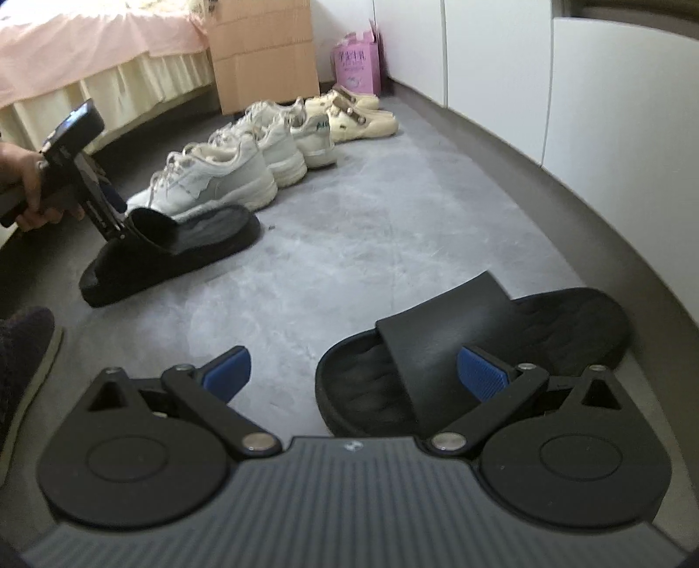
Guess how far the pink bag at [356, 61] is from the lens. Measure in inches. It's 43.4 in away.
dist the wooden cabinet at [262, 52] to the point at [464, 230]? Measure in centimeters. roughly 107.3 cm
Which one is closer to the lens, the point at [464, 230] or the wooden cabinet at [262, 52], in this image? The closer one is the point at [464, 230].
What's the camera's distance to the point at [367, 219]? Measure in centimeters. Around 44.4 cm.
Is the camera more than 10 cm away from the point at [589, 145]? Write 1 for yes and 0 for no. 1
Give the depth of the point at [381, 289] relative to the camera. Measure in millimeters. 335 mm, roughly.
